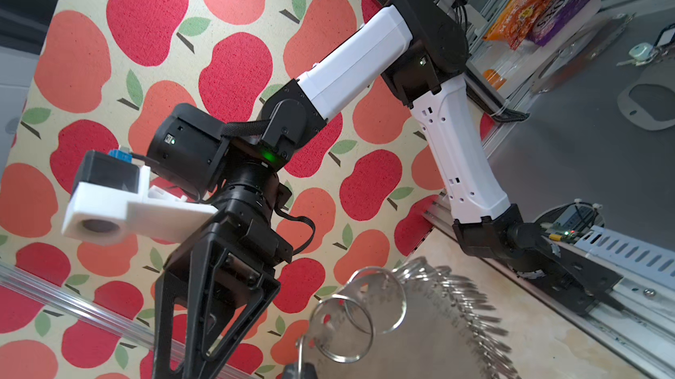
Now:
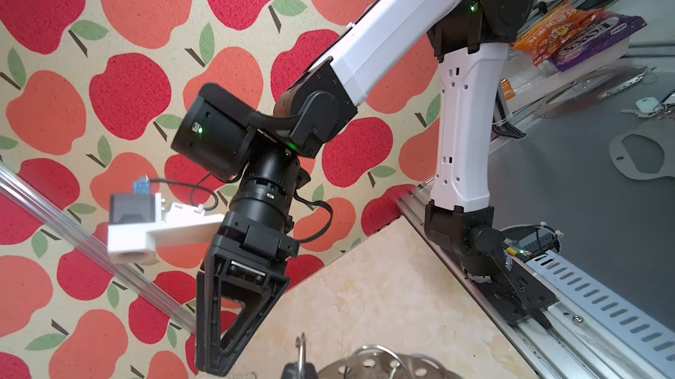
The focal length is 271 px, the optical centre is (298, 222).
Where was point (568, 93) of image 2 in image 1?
[557, 62]
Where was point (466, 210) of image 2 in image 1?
[493, 217]
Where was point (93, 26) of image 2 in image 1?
hidden
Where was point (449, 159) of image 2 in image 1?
[456, 180]
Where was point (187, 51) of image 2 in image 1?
hidden
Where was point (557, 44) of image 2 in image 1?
[528, 25]
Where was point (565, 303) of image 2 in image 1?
[630, 278]
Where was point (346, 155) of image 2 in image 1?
[362, 190]
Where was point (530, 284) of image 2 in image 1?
[586, 267]
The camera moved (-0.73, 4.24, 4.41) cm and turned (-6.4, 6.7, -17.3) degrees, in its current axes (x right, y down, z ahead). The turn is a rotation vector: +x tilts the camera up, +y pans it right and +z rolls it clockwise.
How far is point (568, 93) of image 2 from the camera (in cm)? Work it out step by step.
Same point in image 1: (557, 62)
Lens distortion: small, but non-square pixels can throw off triangulation
Estimated depth ≈ 61.6 cm
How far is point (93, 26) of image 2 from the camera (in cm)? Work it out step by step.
Same point in image 1: hidden, so can't triangulate
Estimated depth ≈ 53.2 cm
